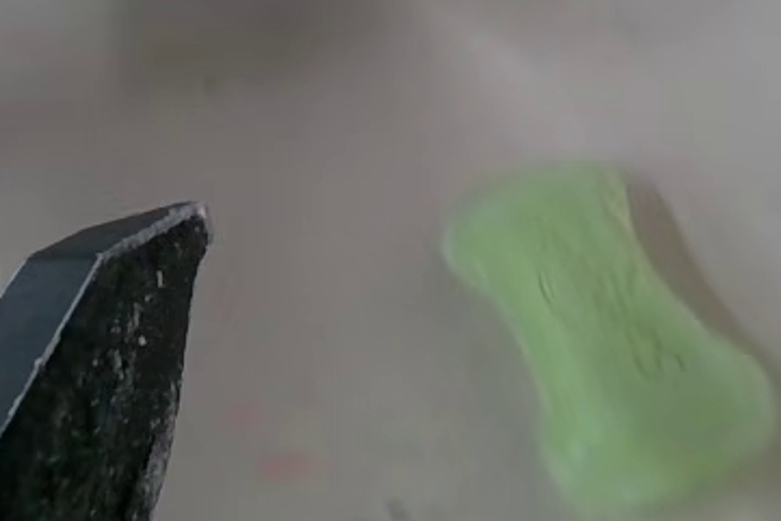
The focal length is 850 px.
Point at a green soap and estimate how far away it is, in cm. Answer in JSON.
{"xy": [656, 407], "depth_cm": 17.6}
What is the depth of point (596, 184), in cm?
21.9
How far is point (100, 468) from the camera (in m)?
0.071
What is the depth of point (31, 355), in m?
0.064
